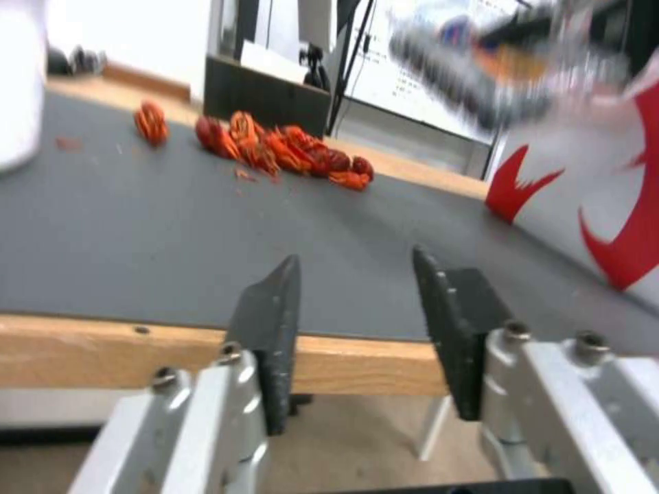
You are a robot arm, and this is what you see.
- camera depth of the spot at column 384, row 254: 0.295 metres
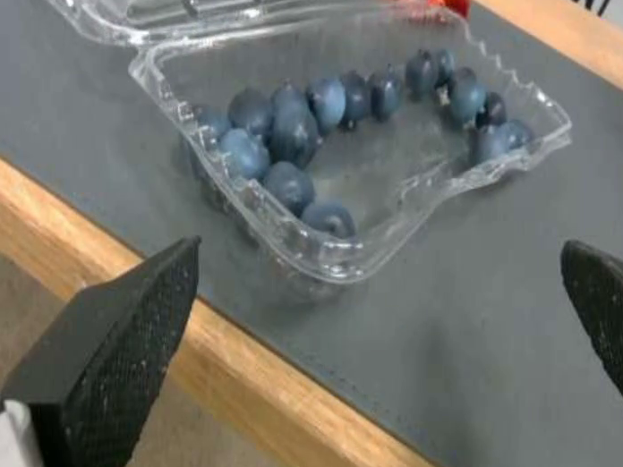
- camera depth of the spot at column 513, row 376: 0.150 metres
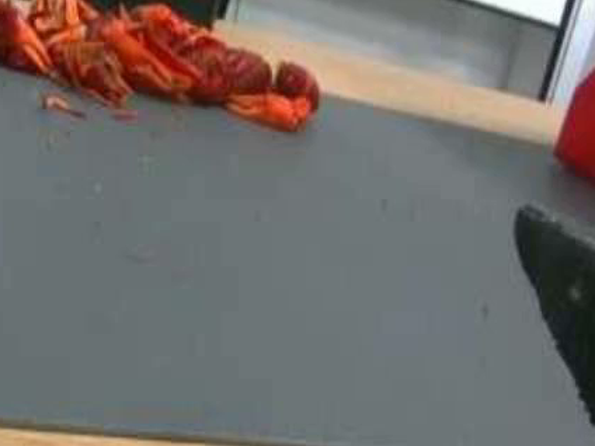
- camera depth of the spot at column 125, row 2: 0.624 metres
